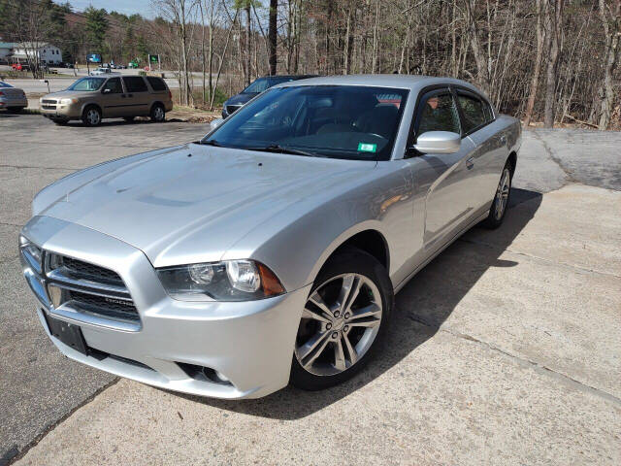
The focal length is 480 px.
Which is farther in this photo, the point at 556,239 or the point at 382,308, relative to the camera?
the point at 556,239

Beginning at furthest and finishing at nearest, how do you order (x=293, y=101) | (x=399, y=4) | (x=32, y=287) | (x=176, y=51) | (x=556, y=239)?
(x=176, y=51)
(x=399, y=4)
(x=556, y=239)
(x=293, y=101)
(x=32, y=287)

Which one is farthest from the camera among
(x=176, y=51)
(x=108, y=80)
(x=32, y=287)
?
(x=176, y=51)

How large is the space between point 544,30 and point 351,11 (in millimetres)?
8924

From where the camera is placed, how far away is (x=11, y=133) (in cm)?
1372

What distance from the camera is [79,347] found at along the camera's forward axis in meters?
2.15

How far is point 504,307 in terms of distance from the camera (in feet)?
11.0

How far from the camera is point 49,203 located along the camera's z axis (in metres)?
2.58

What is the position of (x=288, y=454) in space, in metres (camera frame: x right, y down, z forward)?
(-0.09, 0.96, 2.06)

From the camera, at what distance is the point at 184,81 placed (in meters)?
24.8

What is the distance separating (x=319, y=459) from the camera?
2035 millimetres

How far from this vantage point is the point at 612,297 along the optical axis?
356cm

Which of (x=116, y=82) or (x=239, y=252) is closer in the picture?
(x=239, y=252)

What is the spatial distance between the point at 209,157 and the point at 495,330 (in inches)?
84.2

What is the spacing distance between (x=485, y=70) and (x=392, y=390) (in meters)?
17.1

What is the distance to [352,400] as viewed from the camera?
7.86ft

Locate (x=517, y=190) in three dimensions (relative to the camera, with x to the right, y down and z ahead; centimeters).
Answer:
(298, -61, 689)

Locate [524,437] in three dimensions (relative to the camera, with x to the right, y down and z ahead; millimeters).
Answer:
(963, 919, 2156)

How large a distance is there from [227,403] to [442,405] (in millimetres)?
1069

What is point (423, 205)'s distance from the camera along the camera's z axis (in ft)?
9.91

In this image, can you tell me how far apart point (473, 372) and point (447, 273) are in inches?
55.6

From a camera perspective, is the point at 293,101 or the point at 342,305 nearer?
the point at 342,305

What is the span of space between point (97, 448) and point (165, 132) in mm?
13016
